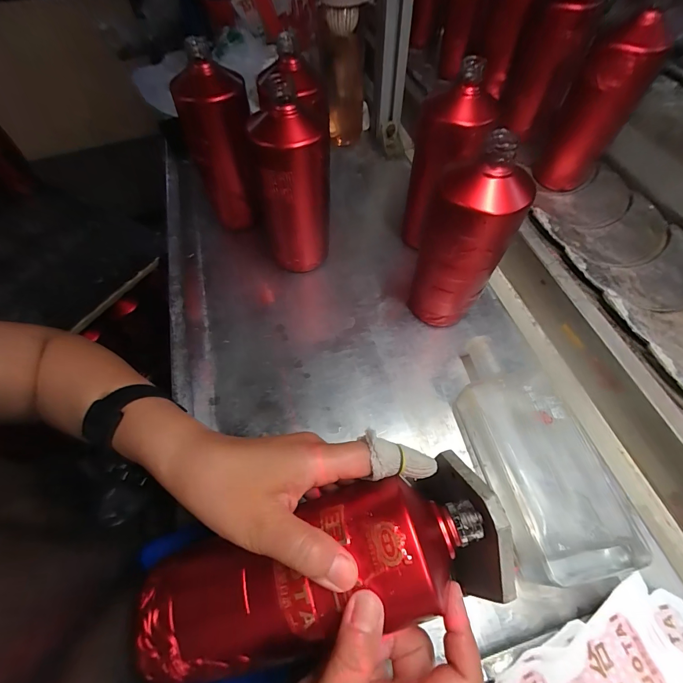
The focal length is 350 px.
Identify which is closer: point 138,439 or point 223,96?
point 138,439

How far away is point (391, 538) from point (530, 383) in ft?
0.762

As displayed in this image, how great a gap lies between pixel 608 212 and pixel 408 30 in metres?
0.419

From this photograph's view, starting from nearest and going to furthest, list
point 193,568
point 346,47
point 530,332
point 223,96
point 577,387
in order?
point 193,568 → point 223,96 → point 577,387 → point 530,332 → point 346,47

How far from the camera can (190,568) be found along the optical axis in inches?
9.00

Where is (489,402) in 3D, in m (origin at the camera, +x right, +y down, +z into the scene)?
(0.144, 0.059, 0.337)

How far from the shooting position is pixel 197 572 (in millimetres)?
227

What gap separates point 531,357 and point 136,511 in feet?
1.434

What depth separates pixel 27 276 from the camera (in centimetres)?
65.4

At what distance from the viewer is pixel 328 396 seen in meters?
0.390

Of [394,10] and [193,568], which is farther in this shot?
[394,10]

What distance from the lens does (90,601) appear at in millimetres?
221

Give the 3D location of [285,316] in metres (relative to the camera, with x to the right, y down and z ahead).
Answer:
(-0.072, -0.032, 0.446)

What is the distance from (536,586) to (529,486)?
88 millimetres

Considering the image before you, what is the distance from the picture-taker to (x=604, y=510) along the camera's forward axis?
28.6cm

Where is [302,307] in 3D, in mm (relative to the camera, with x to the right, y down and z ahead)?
(-52, -45, 453)

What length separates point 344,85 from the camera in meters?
0.678

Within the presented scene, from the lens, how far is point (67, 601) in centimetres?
20.3

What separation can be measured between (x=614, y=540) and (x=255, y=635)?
278 mm

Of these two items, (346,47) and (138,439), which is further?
(346,47)

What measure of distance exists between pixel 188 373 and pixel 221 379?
3.8 cm

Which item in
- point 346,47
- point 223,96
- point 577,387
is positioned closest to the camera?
point 223,96

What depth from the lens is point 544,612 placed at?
0.953 feet
